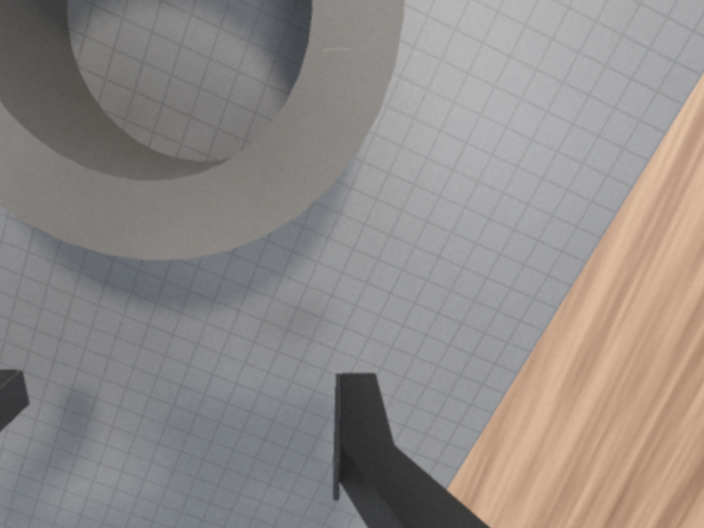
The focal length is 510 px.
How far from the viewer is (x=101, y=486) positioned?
0.198 m

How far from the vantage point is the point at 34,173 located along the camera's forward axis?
116 mm

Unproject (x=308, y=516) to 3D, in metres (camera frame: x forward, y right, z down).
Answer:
(0.204, -0.018, 0.102)

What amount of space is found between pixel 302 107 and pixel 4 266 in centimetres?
12.9

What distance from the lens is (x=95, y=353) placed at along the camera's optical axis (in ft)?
0.596

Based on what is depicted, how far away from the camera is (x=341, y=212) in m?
0.168

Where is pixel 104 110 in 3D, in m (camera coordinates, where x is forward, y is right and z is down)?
(0.158, -0.078, -0.048)

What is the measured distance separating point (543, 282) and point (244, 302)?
0.103 meters

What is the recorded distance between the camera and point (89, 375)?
7.24 inches

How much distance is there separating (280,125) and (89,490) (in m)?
0.173

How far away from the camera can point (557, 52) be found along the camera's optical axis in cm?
15.6

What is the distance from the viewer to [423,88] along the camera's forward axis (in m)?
0.158

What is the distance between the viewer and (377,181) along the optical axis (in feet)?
0.543

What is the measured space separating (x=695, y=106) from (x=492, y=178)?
0.209ft

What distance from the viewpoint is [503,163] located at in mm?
165

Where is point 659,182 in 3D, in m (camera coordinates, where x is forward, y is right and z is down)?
(0.168, 0.099, -0.026)
